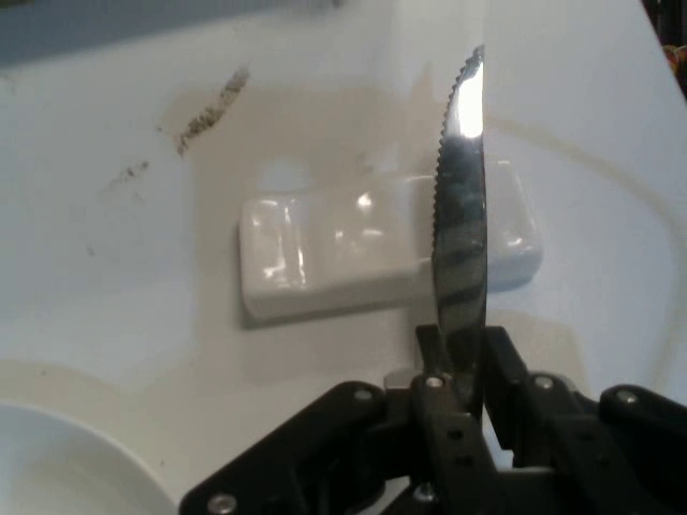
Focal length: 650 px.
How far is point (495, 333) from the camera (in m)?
0.173
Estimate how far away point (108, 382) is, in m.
0.232
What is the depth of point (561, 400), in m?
0.131
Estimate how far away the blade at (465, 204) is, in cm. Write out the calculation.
Real span ≈ 1.4 cm
Endpoints: (434, 204), (485, 205)
Span in pixels = √((485 − 434)² + (205 − 204)²) = 51 px
Depth = focal length × real span ÷ span in pixels = 650 × 1.4 ÷ 51 = 17.8 cm
